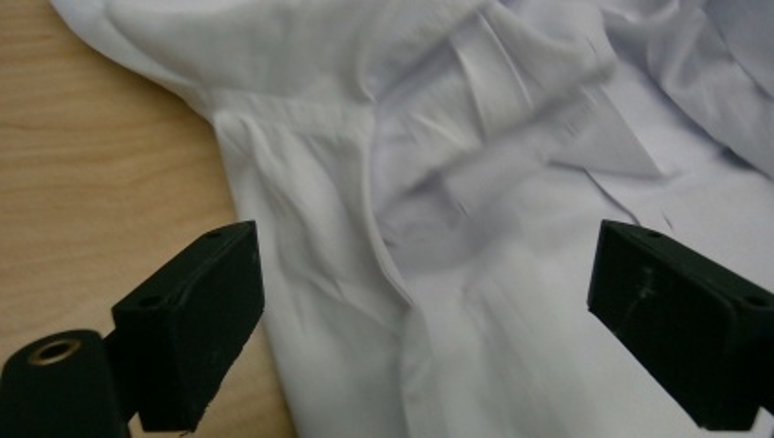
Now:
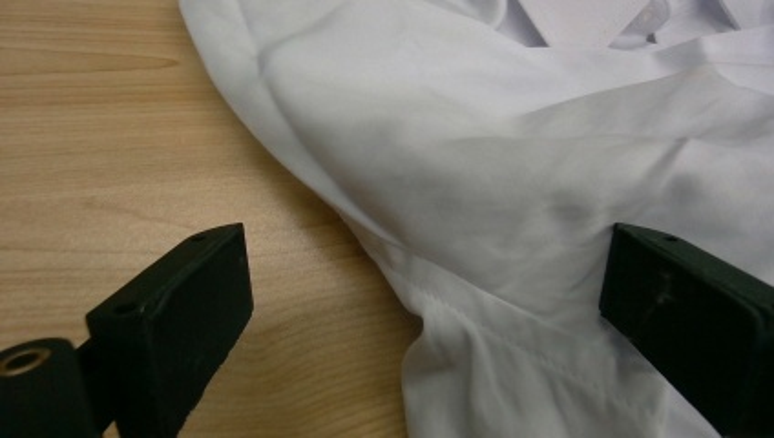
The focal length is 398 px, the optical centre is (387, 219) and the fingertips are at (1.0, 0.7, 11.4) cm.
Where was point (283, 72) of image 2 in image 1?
[120, 6]
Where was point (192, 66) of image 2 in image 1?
[63, 37]
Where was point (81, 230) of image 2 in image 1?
out of view
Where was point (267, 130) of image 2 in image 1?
[111, 47]
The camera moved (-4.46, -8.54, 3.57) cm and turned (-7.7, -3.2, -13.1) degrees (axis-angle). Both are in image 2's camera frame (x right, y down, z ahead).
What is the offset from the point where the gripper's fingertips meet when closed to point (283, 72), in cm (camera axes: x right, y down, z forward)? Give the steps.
In image 1: (120, 6)
Lens distortion: small
Corrected for the turn = (120, 6) rotated by (7.7, 3.2, 13.1) degrees = (191, -118)
Parallax in y = -118 − 72 = -190 px
Pixels from centre = -118 − 219 = -337 px
Depth = (focal length × move down − pixels from centre × move ahead) ÷ parallax = (398 × (-8.54) − (-337) × 3.57) ÷ (-190) = (-3398.92 − (-1203.09)) ÷ (-190) = -2195.83 ÷ (-190) = 11.6 cm
Right of the camera = (x − centre x) × depth ÷ focal length = (283 − 387) × 11.6 ÷ 398 = -3.0 cm
Down from the camera = (y − centre y) × depth ÷ focal length = (72 − 219) × 11.6 ÷ 398 = -4.3 cm
Offset = (right, down, depth) − fingertips = (-3.0, -4.3, 11.6) − (1.0, 0.7, 11.4) = (-4.0, -5.0, 0.2) cm
Would closing now pinch that exact spot? no
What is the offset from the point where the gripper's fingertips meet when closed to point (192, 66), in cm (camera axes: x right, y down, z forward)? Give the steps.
In image 1: (63, 37)
Lens distortion: small
Corrected for the turn = (63, 37) rotated by (7.7, 3.2, 13.1) degrees = (130, -94)
Parallax in y = -94 − 66 = -160 px
Pixels from centre = -94 − 219 = -313 px
Depth = (focal length × move down − pixels from centre × move ahead) ÷ parallax = (398 × (-8.54) − (-313) × 3.57) ÷ (-160) = (-3398.92 − (-1117.41)) ÷ (-160) = -2281.51 ÷ (-160) = 14.3 cm
Right of the camera = (x − centre x) × depth ÷ focal length = (192 − 387) × 14.3 ÷ 398 = -7.0 cm
Down from the camera = (y − centre y) × depth ÷ focal length = (66 − 219) × 14.3 ÷ 398 = -5.5 cm
Offset = (right, down, depth) − fingertips = (-7.0, -5.5, 14.3) − (1.0, 0.7, 11.4) = (-8.0, -6.2, 2.9) cm
Would closing now pinch that exact spot? no
